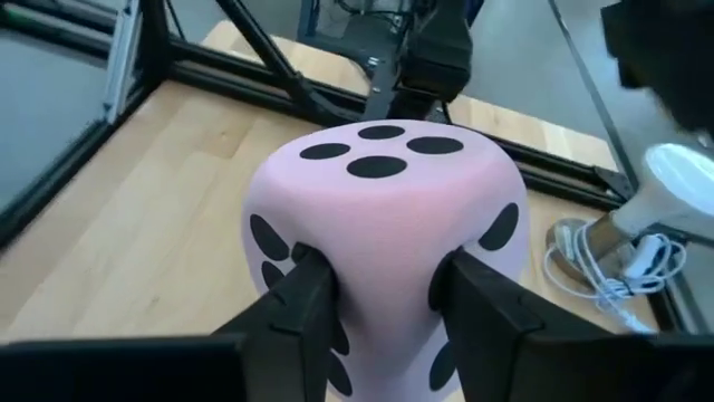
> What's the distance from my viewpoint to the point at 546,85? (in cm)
approx. 255.4 centimetres
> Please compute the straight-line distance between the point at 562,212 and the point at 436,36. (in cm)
approx. 33.2 centimetres
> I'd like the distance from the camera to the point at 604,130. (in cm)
approx. 237.4 centimetres
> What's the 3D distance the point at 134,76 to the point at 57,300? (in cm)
approx. 30.4 centimetres
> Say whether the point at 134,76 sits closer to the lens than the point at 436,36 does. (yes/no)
no
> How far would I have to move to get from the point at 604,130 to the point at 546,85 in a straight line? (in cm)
approx. 49.0 centimetres
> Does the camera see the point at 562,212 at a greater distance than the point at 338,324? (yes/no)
yes
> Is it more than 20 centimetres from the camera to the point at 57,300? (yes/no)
yes
